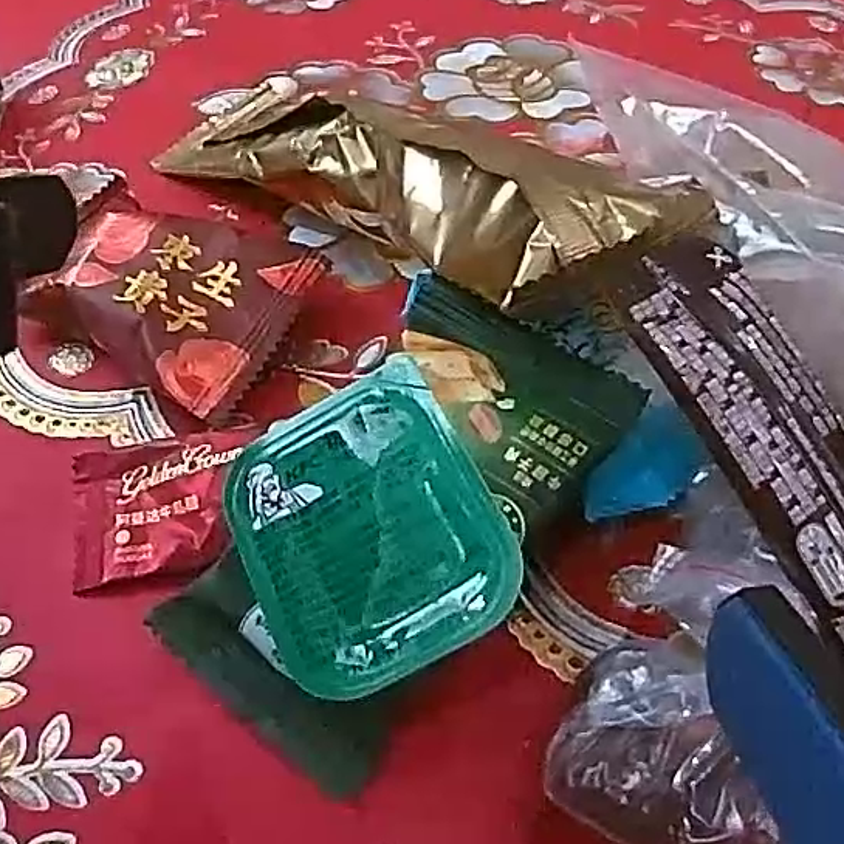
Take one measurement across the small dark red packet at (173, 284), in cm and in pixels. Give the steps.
True span ≈ 4.4 cm
Edge pixels: (121, 367), (215, 219)
Span in the image = sqrt((215 - 121)^2 + (367 - 219)^2) = 175 px
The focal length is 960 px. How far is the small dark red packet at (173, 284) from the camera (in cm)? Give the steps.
Distance = focal length * true span / span in the image = 960 * 4.4 / 175 = 24.1 cm
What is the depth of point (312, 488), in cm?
16.4
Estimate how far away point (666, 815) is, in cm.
12.1
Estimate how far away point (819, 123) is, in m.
0.26
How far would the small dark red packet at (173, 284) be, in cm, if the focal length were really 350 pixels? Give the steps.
Distance = focal length * true span / span in the image = 350 * 4.4 / 175 = 8.8 cm
